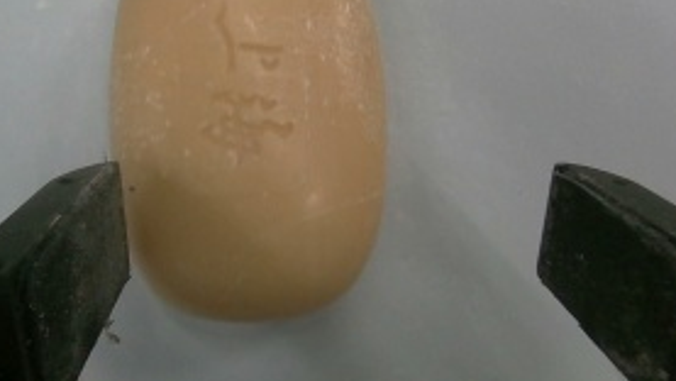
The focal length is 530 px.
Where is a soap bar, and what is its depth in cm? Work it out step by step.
Location: (247, 125)
Endpoints: (113, 111), (384, 111)
Apparent span = 384 - 113 = 271 px
Actual span ~ 5.5 cm
Distance = focal length * actual span / apparent span = 530 * 5.5 / 271 = 10.8 cm
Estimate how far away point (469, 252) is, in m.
0.126
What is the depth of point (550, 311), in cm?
12.4
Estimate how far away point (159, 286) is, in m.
0.104
